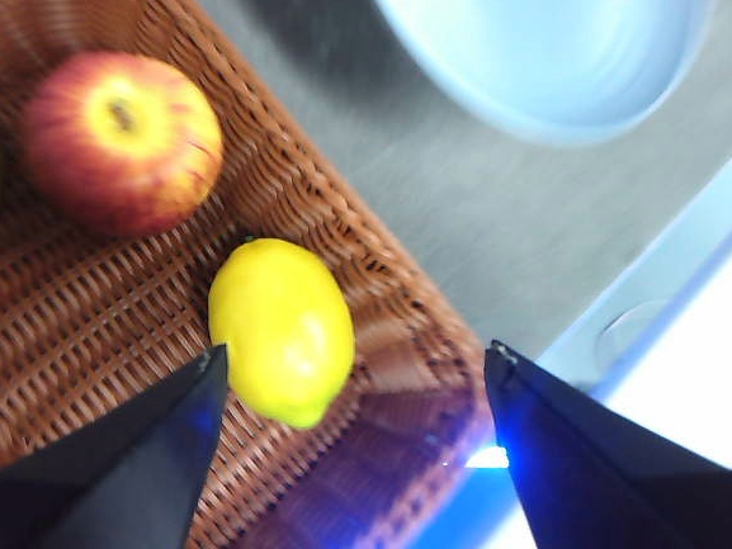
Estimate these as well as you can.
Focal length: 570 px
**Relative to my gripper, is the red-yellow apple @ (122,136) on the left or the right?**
left

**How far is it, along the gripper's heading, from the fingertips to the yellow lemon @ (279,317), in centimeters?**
about 8.3 centimeters

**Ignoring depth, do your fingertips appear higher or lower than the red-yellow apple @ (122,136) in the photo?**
lower

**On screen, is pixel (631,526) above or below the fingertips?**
below

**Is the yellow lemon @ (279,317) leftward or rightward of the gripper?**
left

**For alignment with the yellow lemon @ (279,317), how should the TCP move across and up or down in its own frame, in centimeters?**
3.0 centimeters left; 3.2 centimeters down

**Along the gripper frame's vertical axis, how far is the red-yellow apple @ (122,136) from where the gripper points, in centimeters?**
3.5 centimeters up

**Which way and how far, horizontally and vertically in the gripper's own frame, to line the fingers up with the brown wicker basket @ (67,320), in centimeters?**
12.6 centimeters left; 4.7 centimeters down

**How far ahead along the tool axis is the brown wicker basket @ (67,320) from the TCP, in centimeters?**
about 10.9 centimeters

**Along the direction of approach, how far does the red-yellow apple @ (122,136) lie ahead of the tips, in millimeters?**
about 99 millimeters

